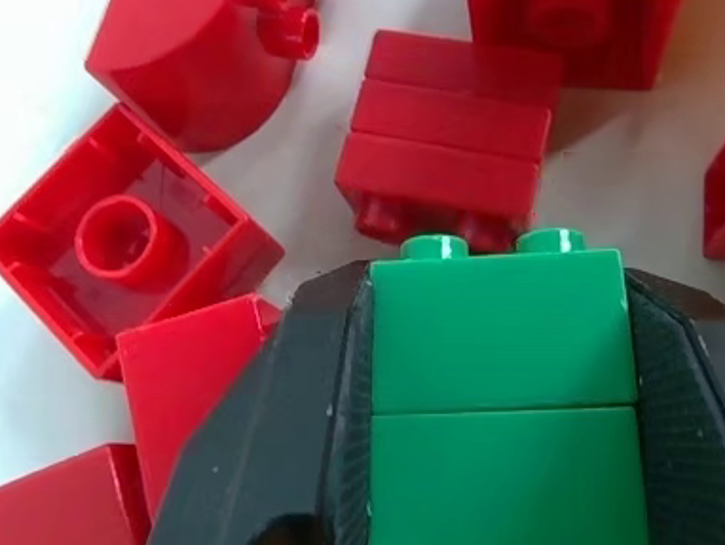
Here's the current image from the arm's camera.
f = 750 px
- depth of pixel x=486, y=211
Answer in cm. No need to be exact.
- 11 centimetres
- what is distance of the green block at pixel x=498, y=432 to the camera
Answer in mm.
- 84 millimetres
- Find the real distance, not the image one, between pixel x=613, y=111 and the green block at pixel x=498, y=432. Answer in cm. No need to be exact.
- 6 centimetres
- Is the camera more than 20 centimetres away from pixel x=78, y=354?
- no
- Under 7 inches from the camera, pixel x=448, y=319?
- yes
